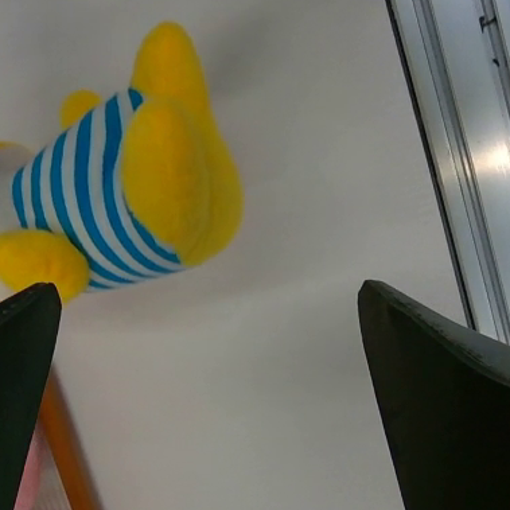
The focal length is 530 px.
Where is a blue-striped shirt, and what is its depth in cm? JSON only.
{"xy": [69, 194], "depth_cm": 20.1}
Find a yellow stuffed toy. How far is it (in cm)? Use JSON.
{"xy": [132, 199], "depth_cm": 18.6}
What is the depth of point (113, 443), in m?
0.477
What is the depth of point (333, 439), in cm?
38.1
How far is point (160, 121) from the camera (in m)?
0.181
